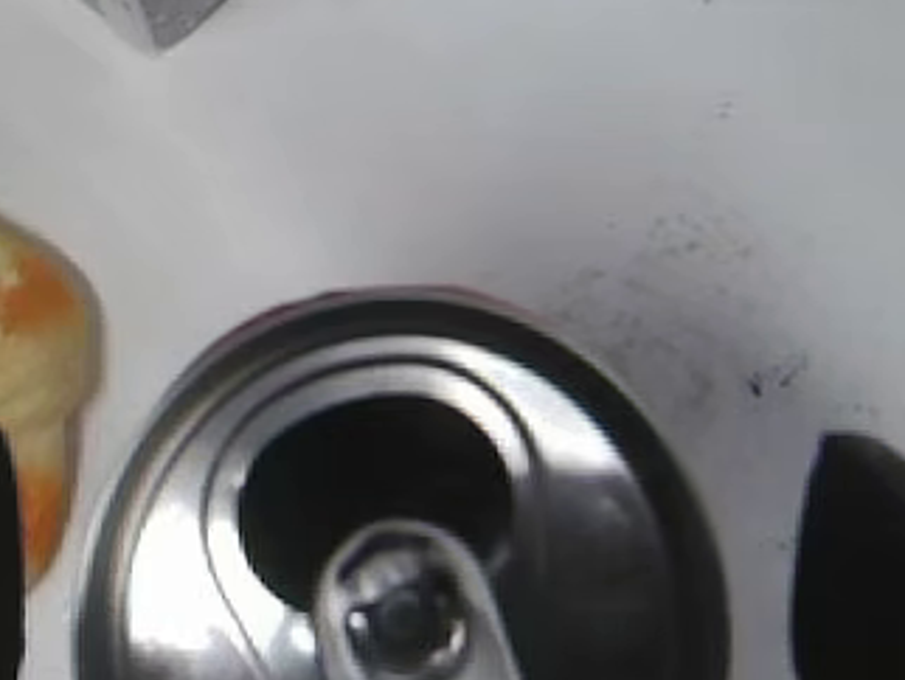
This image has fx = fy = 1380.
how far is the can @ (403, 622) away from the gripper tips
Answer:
The fingertips are 12 millimetres from the can @ (403, 622).
